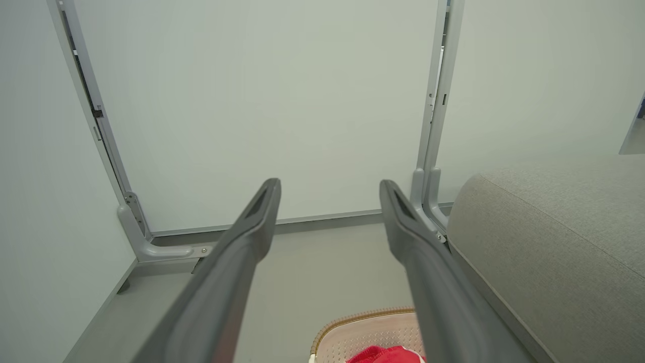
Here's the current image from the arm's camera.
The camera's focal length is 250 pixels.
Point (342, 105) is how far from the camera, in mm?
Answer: 761
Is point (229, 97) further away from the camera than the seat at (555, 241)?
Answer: Yes
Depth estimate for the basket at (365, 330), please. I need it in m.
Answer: 0.485
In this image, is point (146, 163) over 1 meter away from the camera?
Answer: No
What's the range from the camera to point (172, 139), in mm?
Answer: 714
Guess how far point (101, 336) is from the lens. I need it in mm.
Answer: 578
